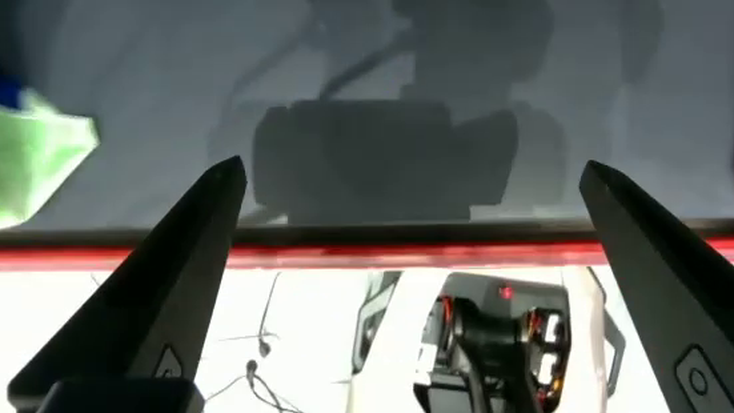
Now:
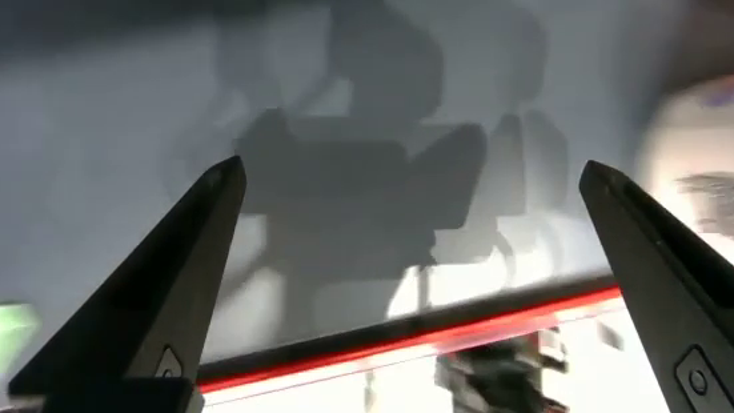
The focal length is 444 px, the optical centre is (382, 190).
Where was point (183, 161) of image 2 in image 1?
[267, 3]
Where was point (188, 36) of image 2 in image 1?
out of view
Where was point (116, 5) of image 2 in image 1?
out of view
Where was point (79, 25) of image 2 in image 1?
out of view
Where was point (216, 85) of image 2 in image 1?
out of view
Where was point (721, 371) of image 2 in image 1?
on the gripper
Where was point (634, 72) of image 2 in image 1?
out of view
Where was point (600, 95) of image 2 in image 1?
out of view
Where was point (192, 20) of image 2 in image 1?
out of view
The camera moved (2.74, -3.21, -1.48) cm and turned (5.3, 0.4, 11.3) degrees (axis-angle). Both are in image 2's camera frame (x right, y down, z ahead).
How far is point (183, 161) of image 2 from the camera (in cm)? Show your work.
Same point in image 1: (267, 3)
Lens distortion: small
Corrected for the turn = (267, 3) rotated by (-5.3, -0.4, -11.3) degrees = (238, 74)
Parallax in y = 74 - 161 = -87 px
Pixels from centre = 74 - 190 = -116 px
Depth = (focal length * move down - pixels from centre * move ahead) / parallax = (444 * (-3.21) - (-116) * (-1.48)) / (-87) = (-1425.24 - 171.68) / (-87) = -1596.92 / (-87) = 18.4 cm
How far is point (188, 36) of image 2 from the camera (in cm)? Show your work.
Same point in image 1: out of view, so can't triangulate
Depth by eye: about 18.1 cm
